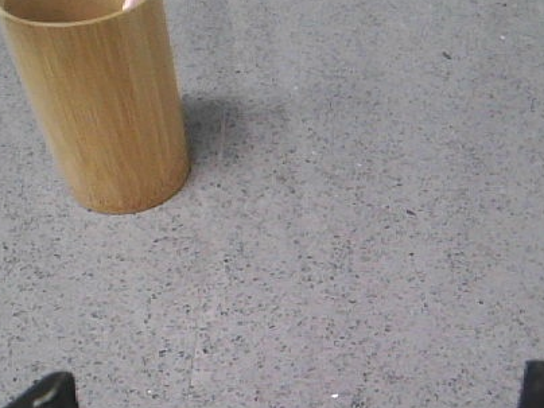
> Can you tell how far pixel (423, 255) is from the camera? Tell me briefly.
Roughly 378 millimeters from the viewpoint.
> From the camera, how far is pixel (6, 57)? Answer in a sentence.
I'd say 532 millimeters.
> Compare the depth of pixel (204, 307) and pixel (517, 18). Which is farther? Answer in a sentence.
Pixel (517, 18) is farther.
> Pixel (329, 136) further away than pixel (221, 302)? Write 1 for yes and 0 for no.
1
